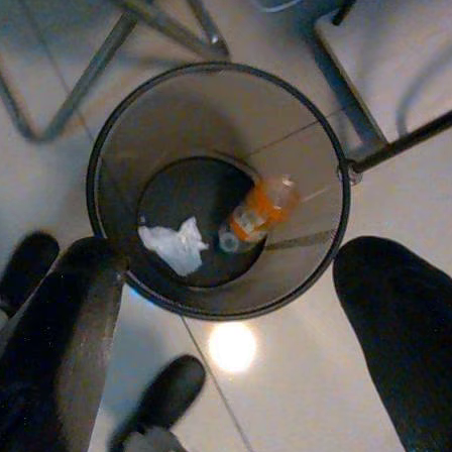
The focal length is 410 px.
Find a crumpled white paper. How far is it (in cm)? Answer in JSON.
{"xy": [174, 244], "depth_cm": 59.7}
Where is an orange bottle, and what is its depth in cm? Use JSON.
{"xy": [261, 210], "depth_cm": 52.9}
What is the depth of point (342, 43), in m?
0.601
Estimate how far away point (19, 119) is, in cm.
61.2
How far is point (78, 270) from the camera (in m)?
0.081
